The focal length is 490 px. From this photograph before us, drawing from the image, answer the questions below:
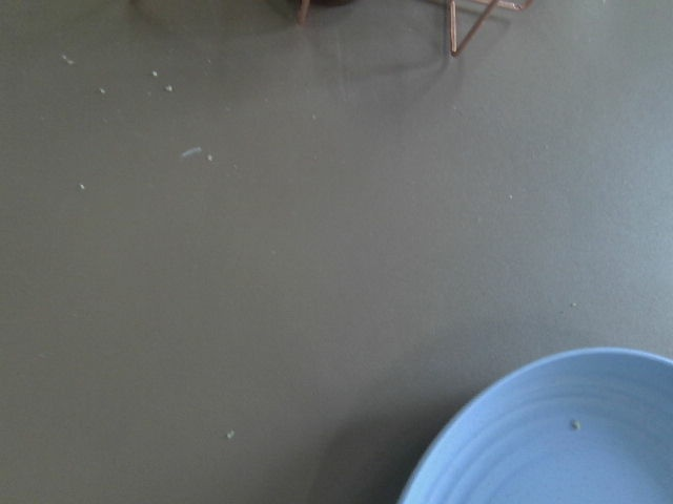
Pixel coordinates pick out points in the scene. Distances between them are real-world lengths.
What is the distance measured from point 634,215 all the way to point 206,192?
9.36 inches

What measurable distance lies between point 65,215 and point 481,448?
20.7 cm

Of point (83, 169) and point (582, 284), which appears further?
point (582, 284)

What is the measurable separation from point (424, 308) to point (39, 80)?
208mm

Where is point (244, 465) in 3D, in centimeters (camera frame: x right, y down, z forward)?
(-3.8, 8.7, 20.0)

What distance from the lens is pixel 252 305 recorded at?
0.218 m

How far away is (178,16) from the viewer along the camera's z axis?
0.814ft

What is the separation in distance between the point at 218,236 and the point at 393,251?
0.084 metres

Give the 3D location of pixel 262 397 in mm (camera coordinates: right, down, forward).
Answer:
(-32, 61, 209)

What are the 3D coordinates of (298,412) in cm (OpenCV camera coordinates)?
(-1.7, 6.8, 21.1)

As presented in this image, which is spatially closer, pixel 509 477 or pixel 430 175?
pixel 509 477

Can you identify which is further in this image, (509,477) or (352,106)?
(352,106)

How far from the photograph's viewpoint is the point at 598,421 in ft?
0.762

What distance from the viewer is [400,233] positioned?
244mm

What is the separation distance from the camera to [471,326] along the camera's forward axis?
9.44 inches

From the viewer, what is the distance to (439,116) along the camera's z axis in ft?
0.880

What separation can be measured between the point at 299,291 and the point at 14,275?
118 mm

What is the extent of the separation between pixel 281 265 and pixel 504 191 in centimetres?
12.8

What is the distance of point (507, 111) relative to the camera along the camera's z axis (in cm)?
28.0

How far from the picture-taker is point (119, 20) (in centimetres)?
24.0

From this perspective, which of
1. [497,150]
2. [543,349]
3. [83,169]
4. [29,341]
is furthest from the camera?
[497,150]

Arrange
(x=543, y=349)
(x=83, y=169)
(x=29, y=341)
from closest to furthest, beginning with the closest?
(x=29, y=341)
(x=83, y=169)
(x=543, y=349)

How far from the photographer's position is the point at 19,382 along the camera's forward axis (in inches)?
7.47
